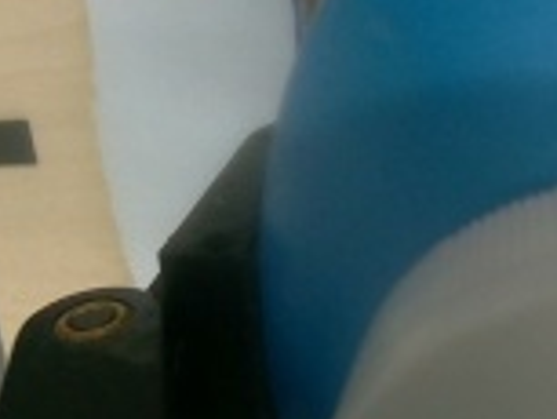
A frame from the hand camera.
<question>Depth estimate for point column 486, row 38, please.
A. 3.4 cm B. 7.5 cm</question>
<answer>B</answer>
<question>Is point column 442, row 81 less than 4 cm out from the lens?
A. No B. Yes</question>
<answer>A</answer>
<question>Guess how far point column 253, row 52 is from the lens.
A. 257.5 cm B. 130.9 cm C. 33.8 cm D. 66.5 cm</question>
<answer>C</answer>
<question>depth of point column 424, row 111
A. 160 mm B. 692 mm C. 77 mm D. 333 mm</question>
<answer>C</answer>
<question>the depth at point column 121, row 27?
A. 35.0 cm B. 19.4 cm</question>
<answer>A</answer>
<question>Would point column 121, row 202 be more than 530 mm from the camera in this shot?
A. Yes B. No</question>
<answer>B</answer>
